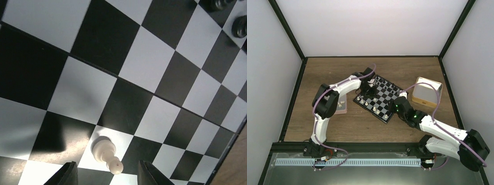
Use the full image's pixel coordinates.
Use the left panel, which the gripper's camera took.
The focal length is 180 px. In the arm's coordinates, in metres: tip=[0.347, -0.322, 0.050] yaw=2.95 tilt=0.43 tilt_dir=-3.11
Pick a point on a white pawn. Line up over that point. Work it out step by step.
White pawn: at (105, 151)
Where the gripper would land: (101, 162)
Error right in the image: about 0.005 m
Error up in the image: about 0.002 m
Image right, in the arm's axes = (cos(yaw), sin(yaw)) = (cos(2.95), sin(2.95)) = (-0.982, 0.190)
Image up, in the arm's axes = (-sin(yaw), cos(yaw)) = (-0.190, -0.982)
Move = error right * image right + error up * image up = 0.005 * (-0.982, 0.190) + 0.002 * (-0.190, -0.982) = (-0.005, -0.001) m
Goal = tip + move = (0.347, -0.322) + (-0.005, -0.001) = (0.342, -0.323) m
Distance to move = sqrt((-0.005)^2 + (-0.001)^2) = 0.005 m
Lined up already (within 0.02 m)? 0.005 < 0.02, so yes
